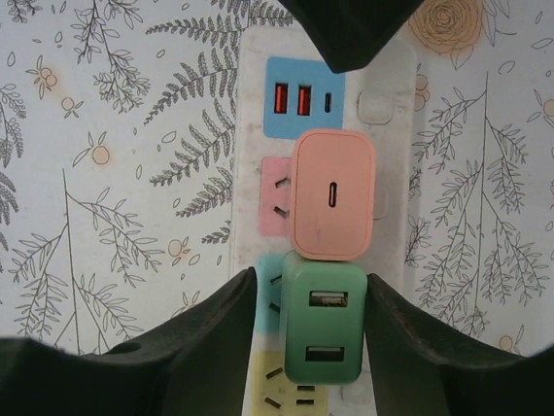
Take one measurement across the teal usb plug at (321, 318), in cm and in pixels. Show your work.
Real span ≈ 4.0 cm
Endpoints: (317, 384), (325, 262)
Span in pixels = √((325 - 317)² + (384 - 262)²) = 122 px
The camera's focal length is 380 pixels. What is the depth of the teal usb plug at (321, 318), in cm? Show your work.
Distance from the camera = focal length · real span / span in pixels = 380 · 4.0 / 122 = 12.5 cm
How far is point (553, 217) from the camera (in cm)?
21.2
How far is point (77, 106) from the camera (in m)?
0.181
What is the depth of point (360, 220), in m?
0.126
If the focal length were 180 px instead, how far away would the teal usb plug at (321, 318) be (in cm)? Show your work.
Distance from the camera = focal length · real span / span in pixels = 180 · 4.0 / 122 = 5.9 cm
